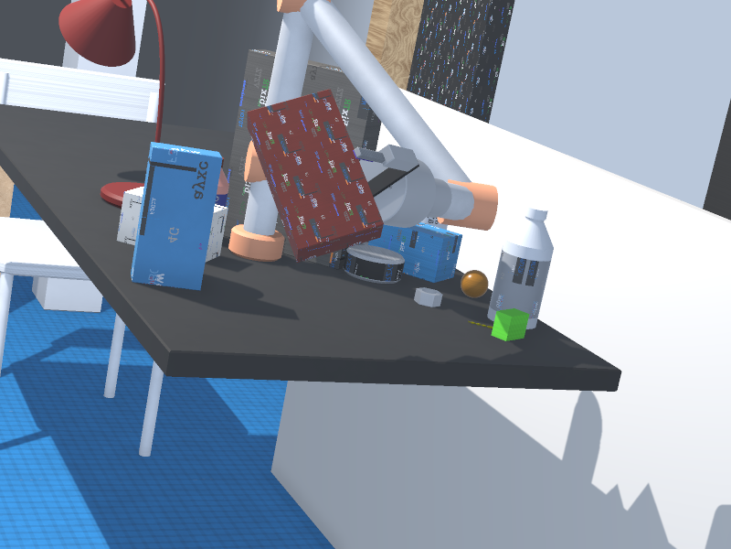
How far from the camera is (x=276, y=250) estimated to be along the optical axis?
1890 millimetres

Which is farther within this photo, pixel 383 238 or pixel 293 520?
pixel 293 520

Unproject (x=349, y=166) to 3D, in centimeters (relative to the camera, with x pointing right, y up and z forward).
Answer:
(-1.7, 11.6, 145.1)

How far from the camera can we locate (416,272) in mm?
1969

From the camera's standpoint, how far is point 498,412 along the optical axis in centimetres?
239.2

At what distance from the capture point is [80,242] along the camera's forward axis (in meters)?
1.795

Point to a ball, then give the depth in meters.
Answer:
(474, 284), 1.893 meters

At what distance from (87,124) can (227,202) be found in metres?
0.832

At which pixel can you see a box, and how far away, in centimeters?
[423, 250], 195.9 centimeters

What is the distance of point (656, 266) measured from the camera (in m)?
2.026

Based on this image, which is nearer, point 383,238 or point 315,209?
point 315,209

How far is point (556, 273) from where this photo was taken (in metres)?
2.261

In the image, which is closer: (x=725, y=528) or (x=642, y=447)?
(x=725, y=528)

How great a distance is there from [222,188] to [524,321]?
48.4 centimetres

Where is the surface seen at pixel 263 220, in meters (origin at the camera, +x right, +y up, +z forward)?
(-0.143, 0.075, 1.882)

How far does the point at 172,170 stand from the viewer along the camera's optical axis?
162.9cm

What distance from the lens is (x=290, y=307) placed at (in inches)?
66.21

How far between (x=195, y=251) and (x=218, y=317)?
0.121 metres

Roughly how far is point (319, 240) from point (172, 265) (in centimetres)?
31.2
